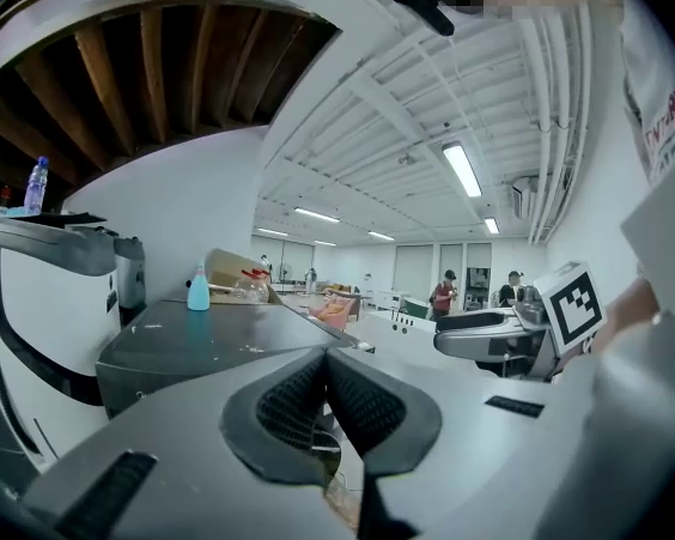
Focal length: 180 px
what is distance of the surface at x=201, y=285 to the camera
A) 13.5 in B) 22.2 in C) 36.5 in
B

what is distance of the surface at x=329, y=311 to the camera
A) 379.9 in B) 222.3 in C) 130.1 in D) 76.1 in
C

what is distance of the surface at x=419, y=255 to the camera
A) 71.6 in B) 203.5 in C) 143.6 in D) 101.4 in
B

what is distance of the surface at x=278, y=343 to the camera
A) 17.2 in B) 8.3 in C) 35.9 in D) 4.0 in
A

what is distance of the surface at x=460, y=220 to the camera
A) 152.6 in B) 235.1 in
A

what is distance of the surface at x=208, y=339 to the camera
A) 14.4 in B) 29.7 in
A

